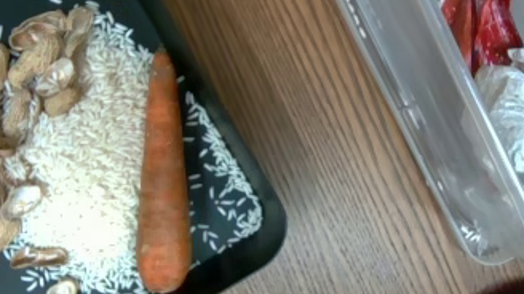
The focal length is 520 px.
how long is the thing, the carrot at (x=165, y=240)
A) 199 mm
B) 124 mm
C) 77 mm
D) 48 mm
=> B)
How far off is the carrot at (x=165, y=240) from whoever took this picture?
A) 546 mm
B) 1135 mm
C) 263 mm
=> C)
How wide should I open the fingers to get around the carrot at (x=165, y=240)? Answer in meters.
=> 0.021 m
